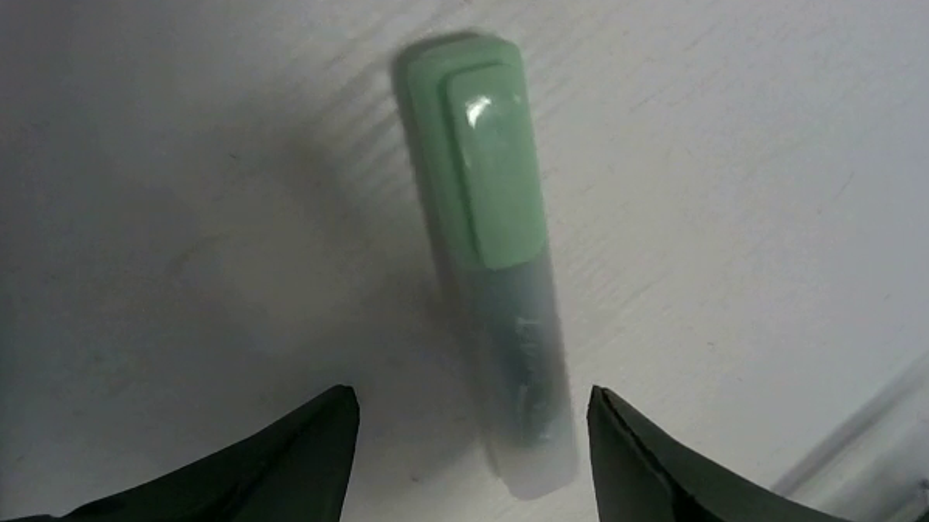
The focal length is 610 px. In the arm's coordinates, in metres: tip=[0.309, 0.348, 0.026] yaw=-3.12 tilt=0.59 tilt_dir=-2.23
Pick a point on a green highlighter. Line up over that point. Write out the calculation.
Green highlighter: at (459, 84)
Spot straight below the gripper: (455, 378)
Gap right in the picture ≈ -0.001 m
Gap up in the picture ≈ 0.072 m
Picture right, in the arm's axes = (cos(yaw), sin(yaw)) = (cos(-3.12), sin(-3.12)) = (-1.000, -0.022)
Picture up, in the arm's axes = (-sin(yaw), cos(yaw)) = (0.022, -1.000)
Move = gap right × picture right + gap up × picture up = -0.001 × (-1.000, -0.022) + 0.072 × (0.022, -1.000) = (0.003, -0.072) m
New position = tip + move = (0.309, 0.348) + (0.003, -0.072) = (0.312, 0.276) m
Length of the move = √(0.003² + (-0.072)²) = 0.072 m
Lined up before moving (within 0.02 m)? 0.072 ≥ 0.02, so no
